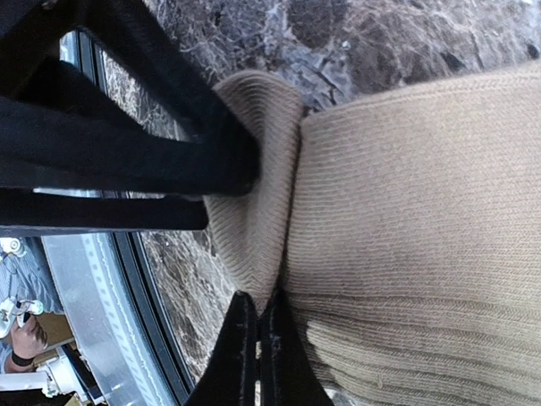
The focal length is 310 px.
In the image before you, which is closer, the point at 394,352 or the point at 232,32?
the point at 394,352

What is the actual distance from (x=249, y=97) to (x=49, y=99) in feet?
0.187

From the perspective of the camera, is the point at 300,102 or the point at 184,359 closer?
the point at 300,102

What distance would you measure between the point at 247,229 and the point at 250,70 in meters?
0.044

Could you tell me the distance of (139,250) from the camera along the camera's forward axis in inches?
6.29

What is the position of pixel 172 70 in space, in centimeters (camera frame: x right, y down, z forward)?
(-2.2, -3.0, 6.3)

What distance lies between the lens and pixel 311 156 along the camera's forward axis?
6.9 centimetres

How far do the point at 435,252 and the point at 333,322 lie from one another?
1.30 inches

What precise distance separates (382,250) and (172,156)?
0.158 ft

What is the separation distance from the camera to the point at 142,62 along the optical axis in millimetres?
59

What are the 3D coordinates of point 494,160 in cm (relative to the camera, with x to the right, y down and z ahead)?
(4.0, -0.7, 4.5)

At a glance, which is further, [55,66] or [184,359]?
[184,359]

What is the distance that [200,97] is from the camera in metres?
0.067

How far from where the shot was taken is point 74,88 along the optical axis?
0.075 metres

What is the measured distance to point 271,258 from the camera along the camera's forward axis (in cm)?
7.6

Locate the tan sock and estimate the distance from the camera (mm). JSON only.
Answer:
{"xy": [409, 208], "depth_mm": 57}

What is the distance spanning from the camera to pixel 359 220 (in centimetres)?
6.4

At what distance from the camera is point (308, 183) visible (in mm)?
71
